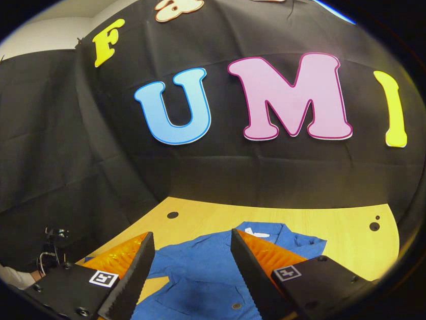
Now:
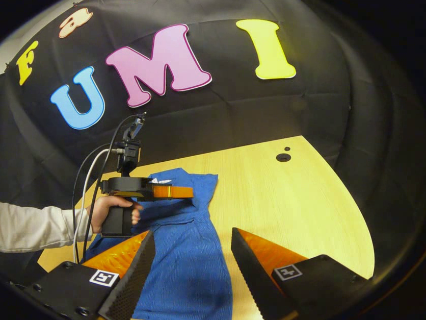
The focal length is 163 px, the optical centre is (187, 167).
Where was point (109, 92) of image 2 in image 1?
[220, 109]
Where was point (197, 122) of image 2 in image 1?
[316, 176]
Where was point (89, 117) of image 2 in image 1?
[185, 132]
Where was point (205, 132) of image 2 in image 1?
[317, 188]
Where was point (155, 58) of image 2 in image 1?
[298, 88]
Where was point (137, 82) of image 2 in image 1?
[267, 110]
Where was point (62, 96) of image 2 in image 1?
[152, 95]
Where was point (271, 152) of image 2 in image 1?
[365, 219]
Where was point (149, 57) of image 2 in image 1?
[291, 83]
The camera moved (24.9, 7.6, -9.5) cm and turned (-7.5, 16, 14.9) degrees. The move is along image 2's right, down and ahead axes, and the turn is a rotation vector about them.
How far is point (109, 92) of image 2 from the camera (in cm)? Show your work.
Match in image 1: (220, 109)
Lens distortion: too large to triangulate
Depth ≈ 56.7 cm
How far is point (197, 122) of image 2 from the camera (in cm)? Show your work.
Match in image 1: (316, 176)
Lens distortion: too large to triangulate
Depth ≈ 62.1 cm
